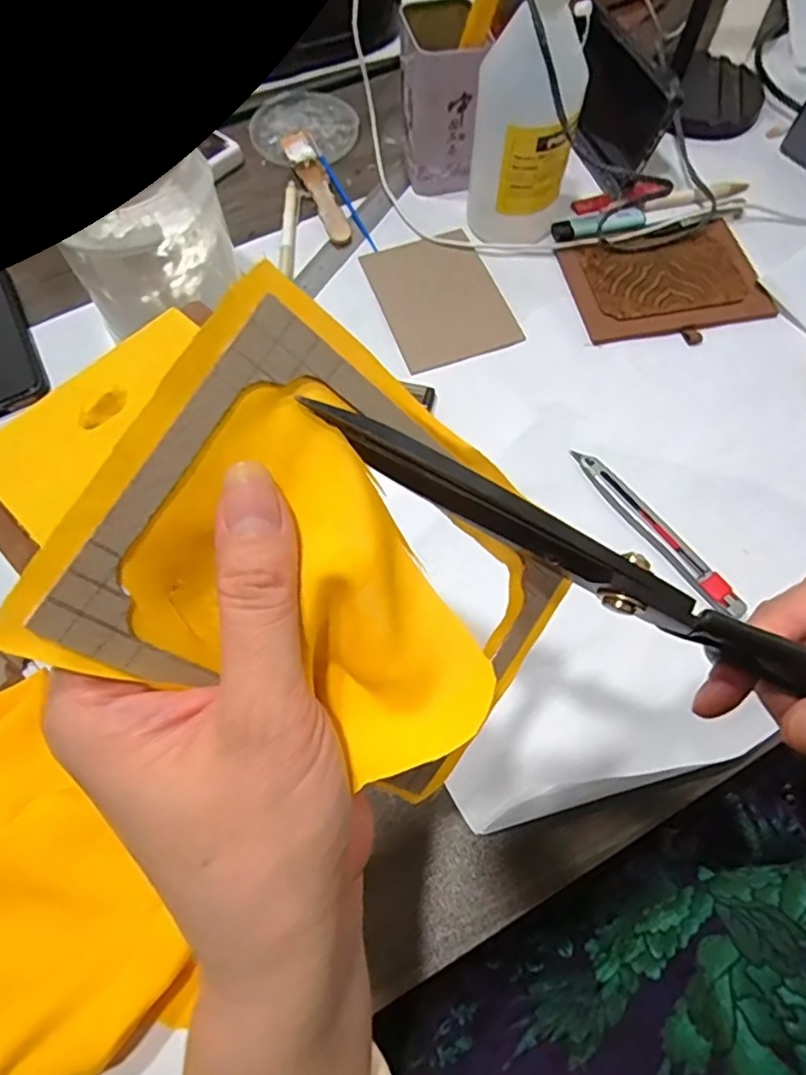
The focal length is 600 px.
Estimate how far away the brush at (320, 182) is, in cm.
55.4
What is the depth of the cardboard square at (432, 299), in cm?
50.2
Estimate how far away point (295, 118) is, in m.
0.582
